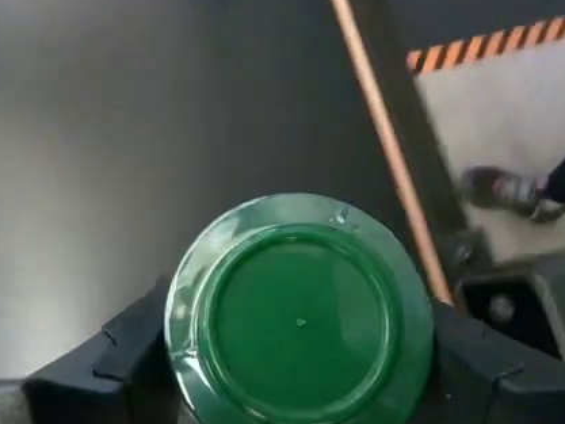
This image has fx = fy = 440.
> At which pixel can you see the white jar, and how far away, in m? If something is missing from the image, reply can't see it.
can't see it
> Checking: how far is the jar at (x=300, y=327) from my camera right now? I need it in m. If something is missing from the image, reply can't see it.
Around 0.068 m.
